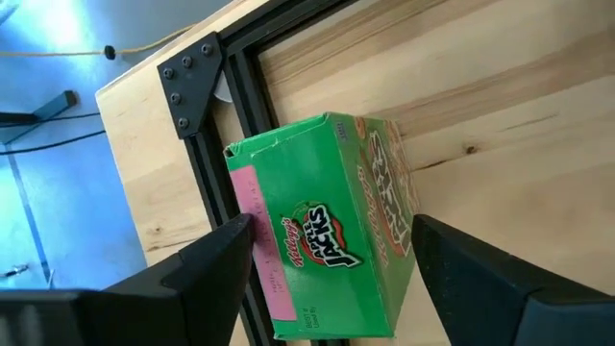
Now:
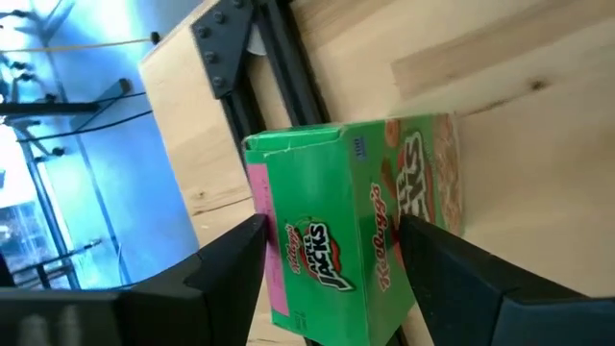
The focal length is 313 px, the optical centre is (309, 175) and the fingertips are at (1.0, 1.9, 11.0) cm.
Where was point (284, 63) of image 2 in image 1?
[250, 111]
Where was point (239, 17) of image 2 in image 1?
[208, 64]
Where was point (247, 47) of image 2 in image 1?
[214, 92]
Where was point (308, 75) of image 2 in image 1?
[272, 123]
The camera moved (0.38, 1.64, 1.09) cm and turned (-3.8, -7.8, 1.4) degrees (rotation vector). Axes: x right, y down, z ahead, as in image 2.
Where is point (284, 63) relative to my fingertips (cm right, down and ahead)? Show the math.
Same point in image 1: (250, 111)
Lens distortion: small
With the camera's turn undone = (250, 111) rotated by (3.8, 7.8, -1.4) degrees = (291, 91)
Shift in y = 91 − 63 = 28 px
Pixels from centre = 91 − 175 = -84 px
Depth = (focal length × move down − pixels from centre × move ahead) / shift = (313 × 1.64 − (-84) × 1.09) / 28 = (513.32 − (-91.56)) / 28 = 604.88 / 28 = 21.6 cm
Right of the camera = (x − centre x) × depth / focal length = (284 − 309) × 21.6 / 313 = -1.7 cm
Down from the camera = (y − centre y) × depth / focal length = (63 − 175) × 21.6 / 313 = -7.7 cm
From the fingertips = (right, down, depth) − fingertips = (-1.7, -7.7, 21.6) − (1.0, 1.9, 11.0) = (-2.7, -9.6, 10.6) cm
Would the fingertips close on that exact spot? no
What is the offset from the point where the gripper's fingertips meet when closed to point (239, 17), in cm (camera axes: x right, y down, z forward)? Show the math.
Same point in image 1: (208, 64)
Lens distortion: small
With the camera's turn undone = (208, 64) rotated by (3.8, 7.8, -1.4) degrees = (249, 46)
Shift in y = 46 − 17 = 29 px
Pixels from centre = 46 − 175 = -129 px
Depth = (focal length × move down − pixels from centre × move ahead) / shift = (313 × 1.64 − (-129) × 1.09) / 29 = (513.32 − (-140.61)) / 29 = 653.93 / 29 = 22.5 cm
Right of the camera = (x − centre x) × depth / focal length = (239 − 309) × 22.5 / 313 = -5.0 cm
Down from the camera = (y − centre y) × depth / focal length = (17 − 175) × 22.5 / 313 = -11.4 cm
From the fingertips = (right, down, depth) − fingertips = (-5.0, -11.4, 22.5) − (1.0, 1.9, 11.0) = (-6.0, -13.3, 11.5) cm
Would the fingertips close on that exact spot? no
